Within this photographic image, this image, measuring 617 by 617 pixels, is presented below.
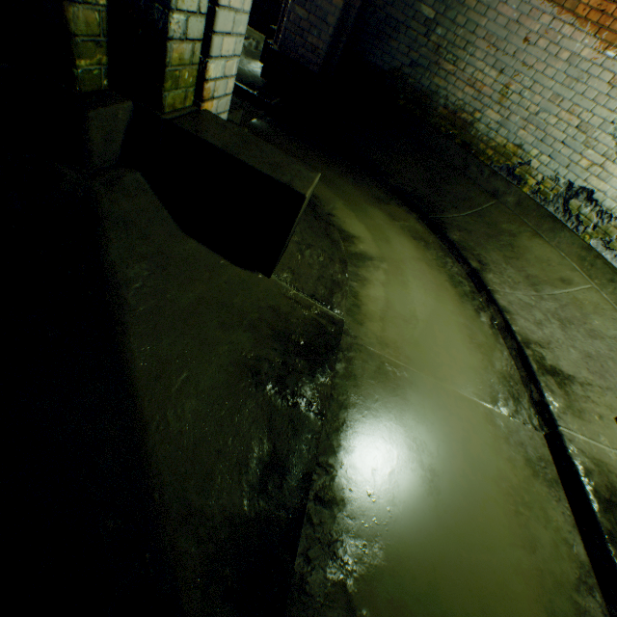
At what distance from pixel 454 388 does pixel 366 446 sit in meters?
0.90

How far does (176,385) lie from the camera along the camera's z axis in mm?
1155

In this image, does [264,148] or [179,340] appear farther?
[264,148]

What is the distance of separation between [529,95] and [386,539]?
211 inches

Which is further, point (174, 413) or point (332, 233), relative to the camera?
point (332, 233)

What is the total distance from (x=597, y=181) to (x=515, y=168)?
976 millimetres

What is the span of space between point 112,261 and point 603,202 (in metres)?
4.98

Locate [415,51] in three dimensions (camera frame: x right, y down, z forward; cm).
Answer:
(156, -375, 451)

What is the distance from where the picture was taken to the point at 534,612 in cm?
134

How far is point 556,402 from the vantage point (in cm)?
226

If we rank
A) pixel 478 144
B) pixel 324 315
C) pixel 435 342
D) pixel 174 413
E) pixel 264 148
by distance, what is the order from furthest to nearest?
pixel 478 144 > pixel 435 342 > pixel 324 315 > pixel 264 148 > pixel 174 413

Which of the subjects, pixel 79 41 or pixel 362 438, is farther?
pixel 362 438

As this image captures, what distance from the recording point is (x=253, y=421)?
4.04 ft

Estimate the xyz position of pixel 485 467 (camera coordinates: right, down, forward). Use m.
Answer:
(1.01, 0.90, 1.76)

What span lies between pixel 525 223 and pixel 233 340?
14.7ft

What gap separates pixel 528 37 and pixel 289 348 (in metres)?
5.18

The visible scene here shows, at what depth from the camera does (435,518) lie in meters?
1.43

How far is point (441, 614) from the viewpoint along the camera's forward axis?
1190mm

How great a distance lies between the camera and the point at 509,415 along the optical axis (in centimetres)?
215

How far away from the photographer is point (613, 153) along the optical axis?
356 cm

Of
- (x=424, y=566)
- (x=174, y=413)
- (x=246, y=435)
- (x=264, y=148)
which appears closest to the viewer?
(x=174, y=413)

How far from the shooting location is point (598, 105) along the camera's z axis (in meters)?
3.64

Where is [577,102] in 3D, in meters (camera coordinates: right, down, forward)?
(3.29, -2.51, 3.77)
